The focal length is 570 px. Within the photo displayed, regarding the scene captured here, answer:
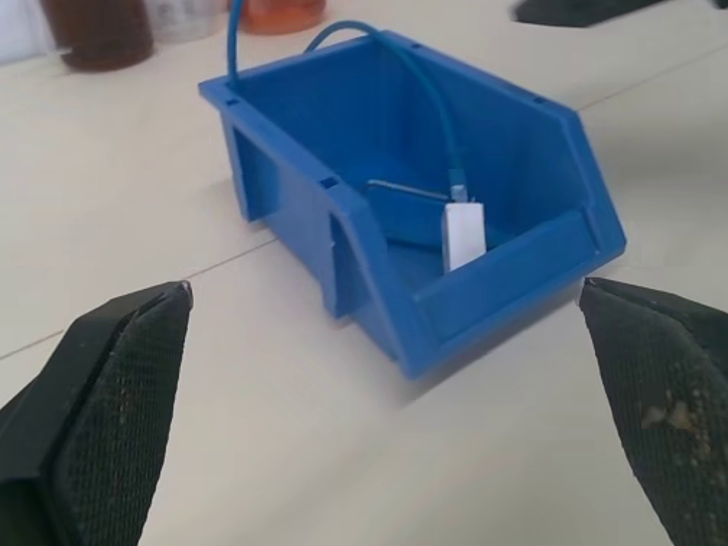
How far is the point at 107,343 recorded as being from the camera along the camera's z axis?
7.2cm

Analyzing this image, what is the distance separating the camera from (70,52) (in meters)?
0.556

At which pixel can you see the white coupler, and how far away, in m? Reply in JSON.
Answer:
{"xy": [465, 237], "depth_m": 0.280}

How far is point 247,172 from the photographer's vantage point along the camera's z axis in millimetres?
324

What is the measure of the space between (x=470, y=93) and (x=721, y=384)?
258mm

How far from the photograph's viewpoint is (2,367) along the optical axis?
0.926 ft

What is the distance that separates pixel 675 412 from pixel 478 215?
214 mm

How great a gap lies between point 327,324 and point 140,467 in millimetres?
218

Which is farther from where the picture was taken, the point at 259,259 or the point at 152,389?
the point at 259,259

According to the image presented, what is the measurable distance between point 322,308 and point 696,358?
239 millimetres

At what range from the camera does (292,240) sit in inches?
12.36

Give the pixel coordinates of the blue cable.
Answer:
(444, 119)

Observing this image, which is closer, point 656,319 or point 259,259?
point 656,319

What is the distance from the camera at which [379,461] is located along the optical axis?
236 mm

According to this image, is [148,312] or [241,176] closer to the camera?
[148,312]

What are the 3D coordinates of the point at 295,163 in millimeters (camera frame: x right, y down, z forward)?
(-31, -49, 253)

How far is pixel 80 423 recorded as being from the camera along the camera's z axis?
0.062 meters

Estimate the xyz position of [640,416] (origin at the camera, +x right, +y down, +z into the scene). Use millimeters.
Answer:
(40, 21, 84)

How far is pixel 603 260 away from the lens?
0.276m
